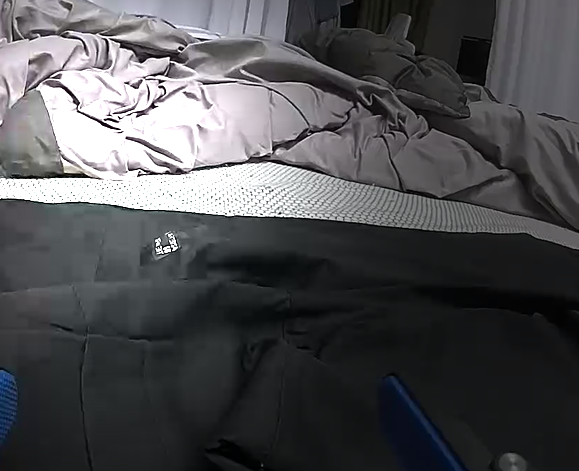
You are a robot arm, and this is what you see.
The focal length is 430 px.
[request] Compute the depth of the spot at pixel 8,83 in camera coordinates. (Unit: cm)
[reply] approximately 63.9 cm
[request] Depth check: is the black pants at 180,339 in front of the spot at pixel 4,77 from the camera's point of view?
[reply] yes
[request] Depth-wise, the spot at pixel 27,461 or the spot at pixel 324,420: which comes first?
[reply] the spot at pixel 27,461
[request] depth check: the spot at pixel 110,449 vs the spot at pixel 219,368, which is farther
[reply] the spot at pixel 219,368
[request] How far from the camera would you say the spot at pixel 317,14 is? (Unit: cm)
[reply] approximately 376.7 cm
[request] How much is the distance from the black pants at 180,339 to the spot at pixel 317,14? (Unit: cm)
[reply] approximately 414.2 cm
